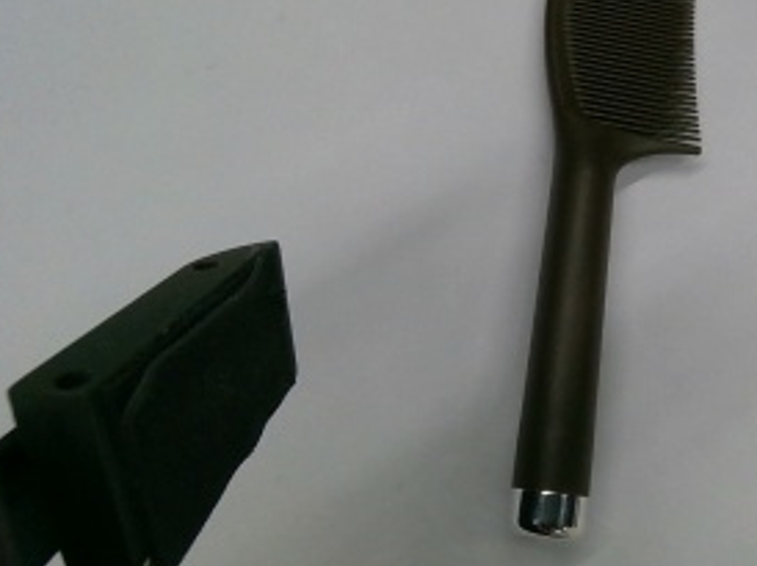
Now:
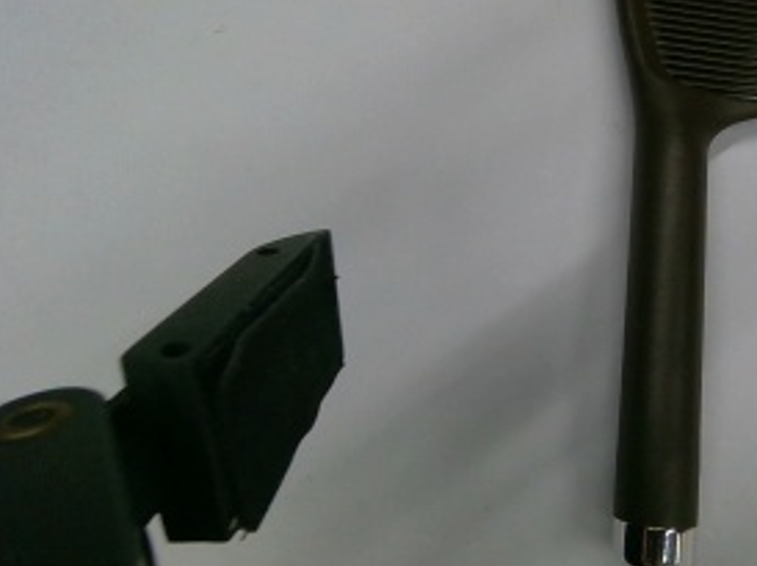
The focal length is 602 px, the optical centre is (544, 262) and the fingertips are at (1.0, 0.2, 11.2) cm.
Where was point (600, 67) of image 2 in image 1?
[531, 111]
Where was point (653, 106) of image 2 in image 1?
[569, 138]
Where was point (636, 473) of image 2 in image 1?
[533, 447]
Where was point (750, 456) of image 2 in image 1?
[650, 450]
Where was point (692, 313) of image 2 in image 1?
[591, 308]
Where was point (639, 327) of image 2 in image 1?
[543, 317]
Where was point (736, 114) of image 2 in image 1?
[640, 150]
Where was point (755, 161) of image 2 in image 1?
[659, 194]
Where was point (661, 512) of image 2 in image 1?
[553, 478]
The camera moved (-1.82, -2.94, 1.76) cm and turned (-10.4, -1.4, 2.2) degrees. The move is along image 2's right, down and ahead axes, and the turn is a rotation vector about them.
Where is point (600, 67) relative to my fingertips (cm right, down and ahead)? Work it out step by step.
In image 1: (531, 111)
Lens distortion: small
Without the rotation = (531, 111) rotated by (10.4, 1.4, -2.2) degrees = (537, -12)
Shift in y = -12 - 67 = -79 px
Pixels from centre = -12 - 262 = -274 px
Depth = (focal length · move down - pixels from centre · move ahead) / shift = (602 · (-2.94) - (-274) · 1.76) / (-79) = (-1769.88 - (-482.24)) / (-79) = -1287.64 / (-79) = 16.3 cm
Right of the camera = (x - centre x) · depth / focal length = (600 - 544) · 16.3 / 602 = 1.5 cm
Down from the camera = (y - centre y) · depth / focal length = (67 - 262) · 16.3 / 602 = -5.3 cm
Offset = (right, down, depth) - fingertips = (1.5, -5.3, 16.3) - (1.0, 0.2, 11.2) = (0.5, -5.5, 5.1) cm
Between the fingers? no
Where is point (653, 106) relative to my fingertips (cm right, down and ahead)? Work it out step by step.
In image 1: (569, 138)
Lens distortion: small
Without the rotation = (569, 138) rotated by (10.4, 1.4, -2.2) degrees = (578, 17)
Shift in y = 17 - 106 = -89 px
Pixels from centre = 17 - 262 = -245 px
Depth = (focal length · move down - pixels from centre · move ahead) / shift = (602 · (-2.94) - (-245) · 1.76) / (-89) = (-1769.88 - (-431.2)) / (-89) = -1338.68 / (-89) = 15.0 cm
Right of the camera = (x - centre x) · depth / focal length = (653 - 544) · 15.0 / 602 = 2.7 cm
Down from the camera = (y - centre y) · depth / focal length = (106 - 262) · 15.0 / 602 = -3.9 cm
Offset = (right, down, depth) - fingertips = (2.7, -3.9, 15.0) - (1.0, 0.2, 11.2) = (1.7, -4.1, 3.8) cm
Between the fingers? no
